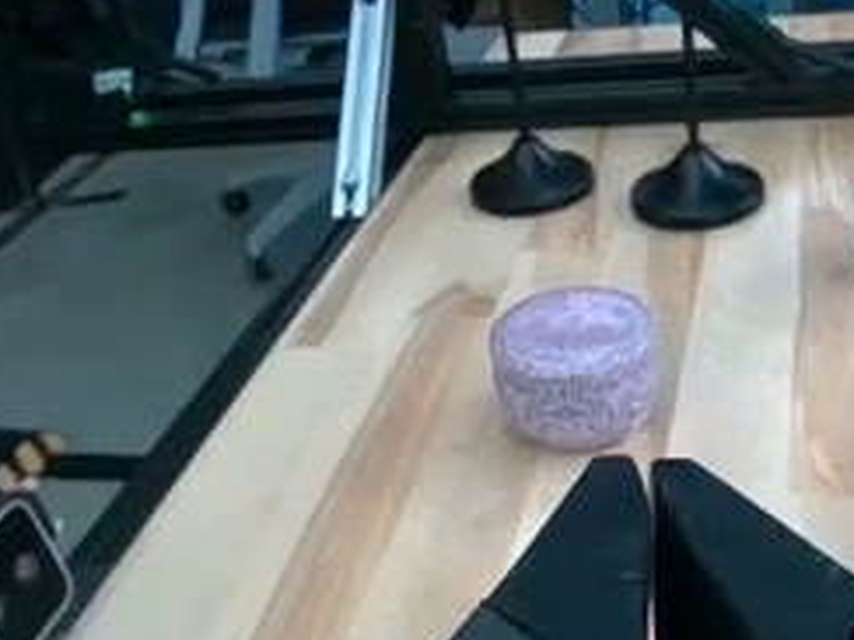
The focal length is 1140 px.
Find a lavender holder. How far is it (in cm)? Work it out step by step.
Position in the image: (575, 333)
Opposite edges: (495, 368), (656, 368)
Size in pixels = 656 - 495 = 161 px
True size ≈ 5.8 cm
Depth = focal length * true size / size in pixels = 1140 * 5.8 / 161 = 41.1 cm
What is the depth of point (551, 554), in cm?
8.3
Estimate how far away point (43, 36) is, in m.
0.727
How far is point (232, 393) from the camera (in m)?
0.485
